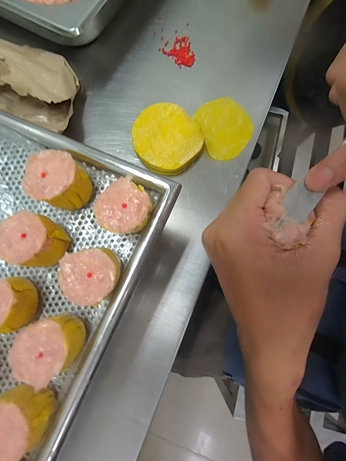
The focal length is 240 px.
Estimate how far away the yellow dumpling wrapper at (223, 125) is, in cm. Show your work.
Endpoints: (211, 100), (234, 158)
Real size ~ 7.4 cm
Size in pixels = sqrt((234 - 211)**2 + (158 - 100)**2) = 62 px
Depth = focal length * real size / size in pixels = 240 * 7.4 / 62 = 28.6 cm
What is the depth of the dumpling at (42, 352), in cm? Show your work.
Endpoints: (13, 377), (79, 318)
Real size ~ 5.8 cm
Size in pixels = sqrt((79 - 13)**2 + (377 - 318)**2) = 89 px
Depth = focal length * real size / size in pixels = 240 * 5.8 / 89 = 15.6 cm
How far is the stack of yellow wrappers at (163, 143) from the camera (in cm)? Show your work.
Endpoints: (131, 138), (203, 138)
Real size ~ 8.1 cm
Size in pixels = 203 - 131 = 72 px
Depth = focal length * real size / size in pixels = 240 * 8.1 / 72 = 27.0 cm
